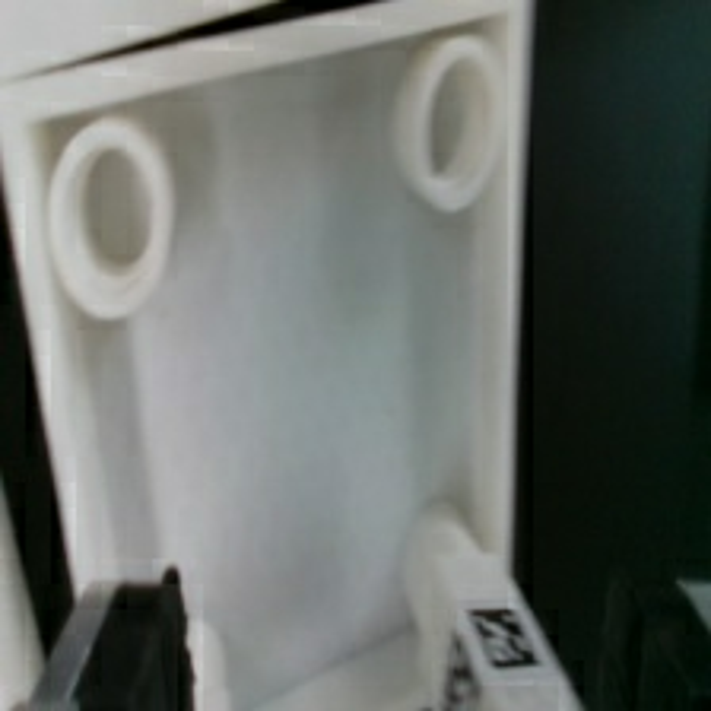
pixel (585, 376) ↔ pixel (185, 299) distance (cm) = 18
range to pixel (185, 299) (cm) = 18
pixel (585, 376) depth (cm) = 24
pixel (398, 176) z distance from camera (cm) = 19
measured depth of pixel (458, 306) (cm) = 21
